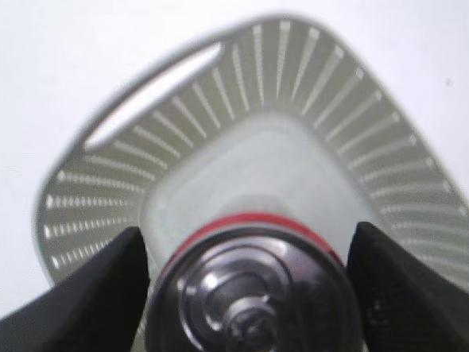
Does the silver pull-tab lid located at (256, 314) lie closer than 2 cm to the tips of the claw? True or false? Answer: false
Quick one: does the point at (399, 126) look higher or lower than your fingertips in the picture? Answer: higher
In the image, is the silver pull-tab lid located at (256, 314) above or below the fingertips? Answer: below
